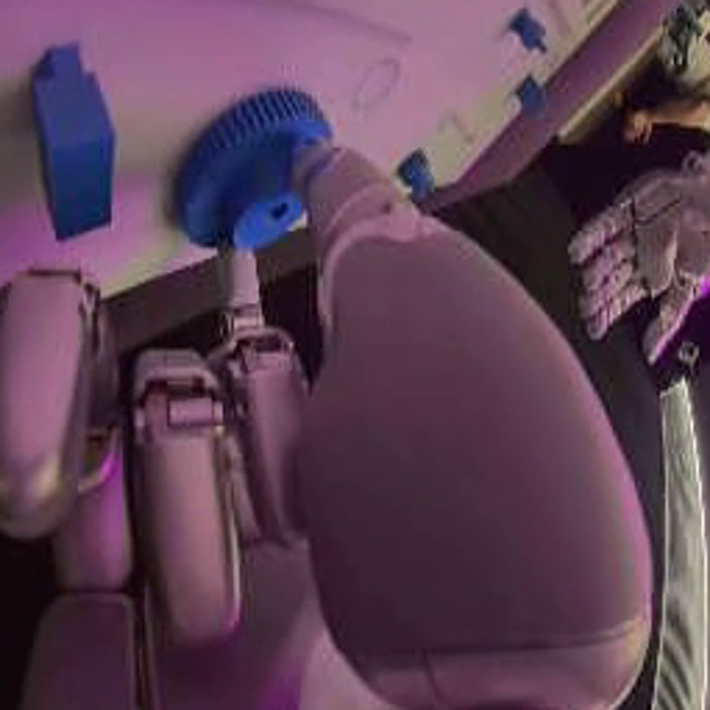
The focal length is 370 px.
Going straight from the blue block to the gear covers 6.7 cm.
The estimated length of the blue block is 3.1 cm.
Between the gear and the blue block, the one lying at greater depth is the gear.
